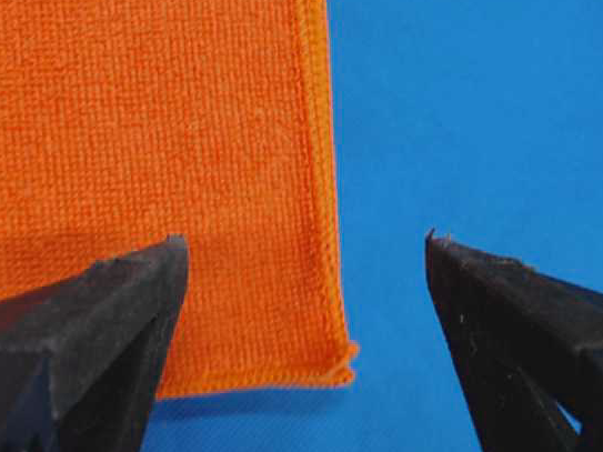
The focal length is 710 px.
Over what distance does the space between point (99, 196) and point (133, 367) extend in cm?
6.9

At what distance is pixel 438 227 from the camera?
0.713 feet

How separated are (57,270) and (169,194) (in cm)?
3.5

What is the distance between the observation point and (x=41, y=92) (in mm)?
182

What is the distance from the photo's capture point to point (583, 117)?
9.27 inches

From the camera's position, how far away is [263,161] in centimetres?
19.6

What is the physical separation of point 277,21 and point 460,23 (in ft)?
0.212

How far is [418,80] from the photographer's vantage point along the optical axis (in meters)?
0.222

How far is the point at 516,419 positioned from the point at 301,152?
0.102 m

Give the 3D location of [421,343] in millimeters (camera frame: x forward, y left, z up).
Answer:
(210, -35, -35)

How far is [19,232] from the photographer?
17.8 cm

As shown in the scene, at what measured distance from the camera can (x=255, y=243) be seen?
0.194m

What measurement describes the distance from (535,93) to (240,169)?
0.341 ft

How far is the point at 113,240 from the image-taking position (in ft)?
0.605

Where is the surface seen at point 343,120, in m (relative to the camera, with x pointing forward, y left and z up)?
(0.213, -0.013, 0.032)

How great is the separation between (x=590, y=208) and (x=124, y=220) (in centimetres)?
14.8

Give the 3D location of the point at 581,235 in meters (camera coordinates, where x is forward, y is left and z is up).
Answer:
(0.231, -0.090, -0.003)

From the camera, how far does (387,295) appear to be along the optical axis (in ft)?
0.687
